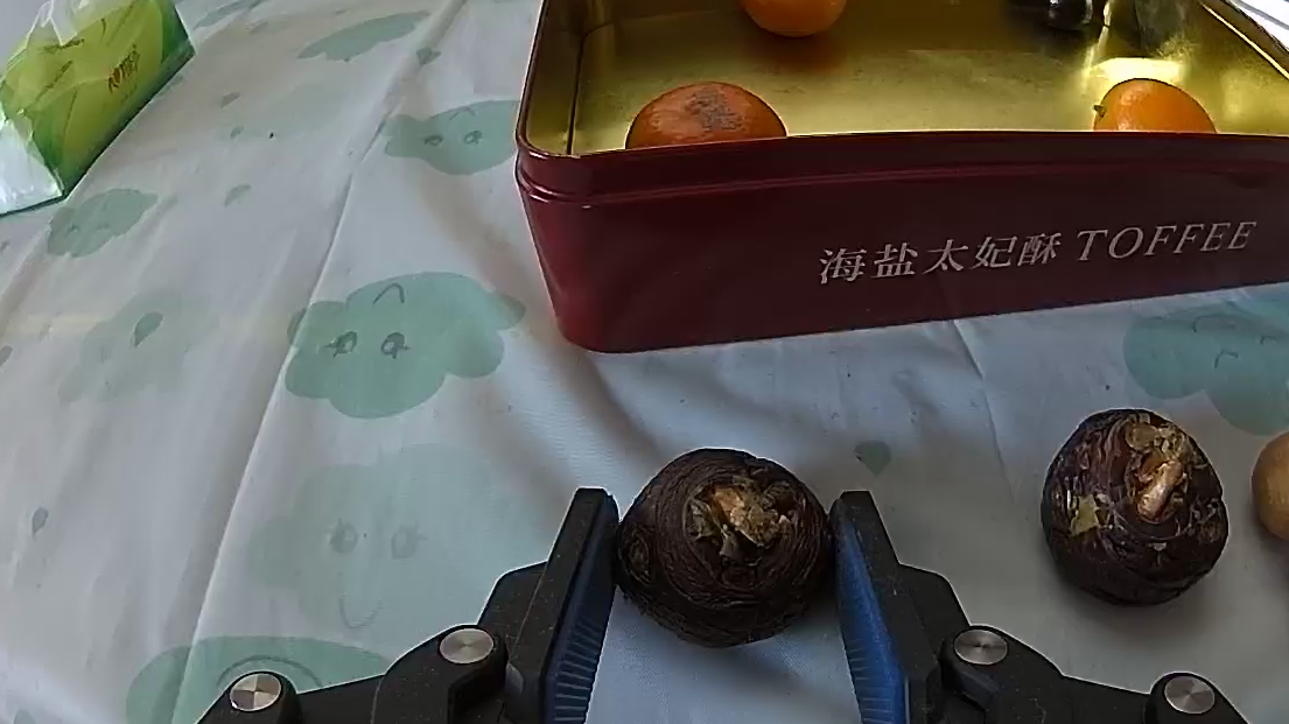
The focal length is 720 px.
The physical width of the dark fruit at <726, 546> comes out to 33 mm.
The photo places the dark fruit at <726, 546> at a depth of 107 mm.
